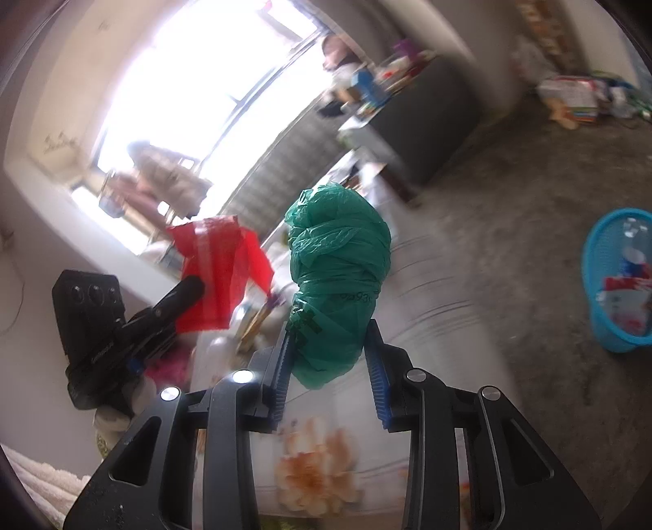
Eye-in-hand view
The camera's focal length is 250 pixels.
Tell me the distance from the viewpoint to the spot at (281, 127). 206.3cm
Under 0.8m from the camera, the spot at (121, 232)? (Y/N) N
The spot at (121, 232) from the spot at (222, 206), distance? 119.0cm
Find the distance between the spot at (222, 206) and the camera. 238.4cm
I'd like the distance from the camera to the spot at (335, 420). 24.1cm
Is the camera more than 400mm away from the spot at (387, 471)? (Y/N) N
